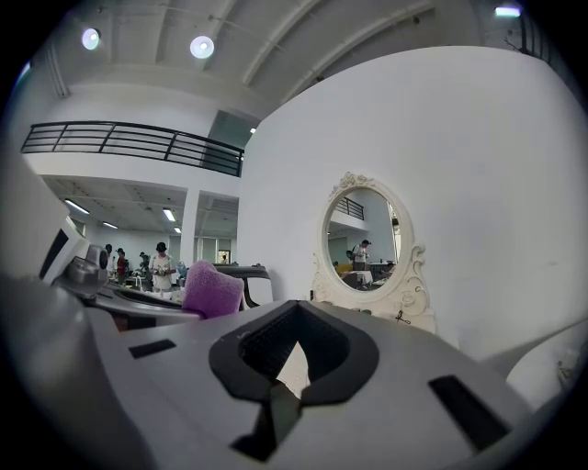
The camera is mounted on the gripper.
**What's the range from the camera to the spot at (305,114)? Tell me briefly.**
Looks like 43.9 inches.

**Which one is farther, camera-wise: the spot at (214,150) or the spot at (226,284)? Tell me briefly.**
The spot at (214,150), I'd say.

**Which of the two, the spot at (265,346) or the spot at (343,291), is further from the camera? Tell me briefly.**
The spot at (343,291) is further away.

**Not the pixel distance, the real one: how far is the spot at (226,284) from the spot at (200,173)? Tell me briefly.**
Roughly 117.3 inches.

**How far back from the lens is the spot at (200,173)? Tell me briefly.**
The camera is 87.2 inches from the spot at (200,173).

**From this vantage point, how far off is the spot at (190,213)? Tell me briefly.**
It's about 79.3 inches away.

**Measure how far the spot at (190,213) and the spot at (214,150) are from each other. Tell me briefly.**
Roughly 66.6 inches in a straight line.

